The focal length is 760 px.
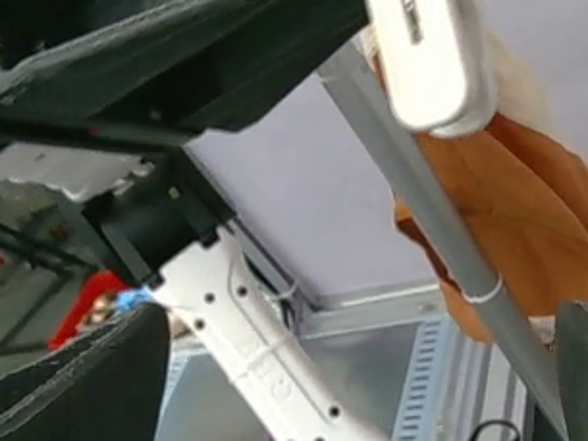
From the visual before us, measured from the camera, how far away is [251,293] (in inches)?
20.52

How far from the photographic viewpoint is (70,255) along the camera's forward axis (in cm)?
304.9

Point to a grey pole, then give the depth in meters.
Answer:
[442, 230], 0.381 meters

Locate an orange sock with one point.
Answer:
(525, 210)

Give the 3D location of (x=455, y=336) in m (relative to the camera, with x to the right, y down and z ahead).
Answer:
(0.162, 0.115, 0.742)

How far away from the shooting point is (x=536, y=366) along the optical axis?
0.438 m

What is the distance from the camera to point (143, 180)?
52.7cm

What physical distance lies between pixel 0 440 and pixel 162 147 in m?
0.119

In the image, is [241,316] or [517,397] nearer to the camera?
[241,316]

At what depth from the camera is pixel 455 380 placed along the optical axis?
2.305 ft

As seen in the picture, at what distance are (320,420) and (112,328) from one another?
1.292ft

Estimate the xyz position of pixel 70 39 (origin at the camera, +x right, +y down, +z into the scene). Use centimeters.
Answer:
(-4.4, -3.6, 15.5)

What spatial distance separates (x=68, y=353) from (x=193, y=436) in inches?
31.13

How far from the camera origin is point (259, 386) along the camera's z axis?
507 millimetres

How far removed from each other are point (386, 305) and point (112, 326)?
729 millimetres

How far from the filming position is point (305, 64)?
0.170 m

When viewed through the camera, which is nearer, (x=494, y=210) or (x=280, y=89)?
(x=280, y=89)

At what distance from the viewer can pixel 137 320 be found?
0.437ft
